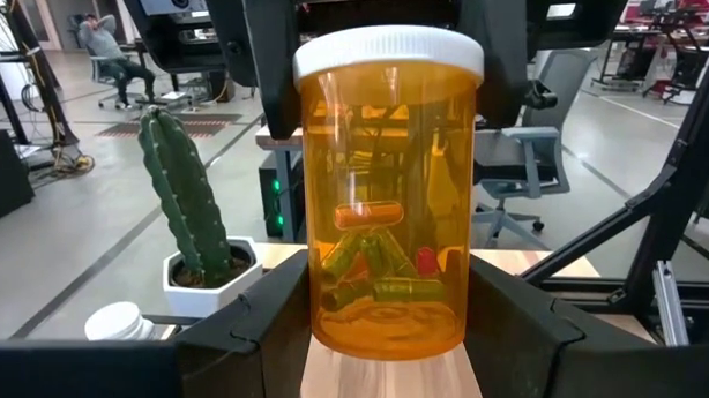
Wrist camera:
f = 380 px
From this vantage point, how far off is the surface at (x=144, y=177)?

3.42 m.

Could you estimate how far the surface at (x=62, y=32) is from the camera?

5.39 m.

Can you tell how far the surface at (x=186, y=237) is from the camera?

0.50 m.

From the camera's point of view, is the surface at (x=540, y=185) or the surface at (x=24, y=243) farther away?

The surface at (x=24, y=243).

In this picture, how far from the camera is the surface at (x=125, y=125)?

5.01 m.

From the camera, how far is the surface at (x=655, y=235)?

0.55 m.

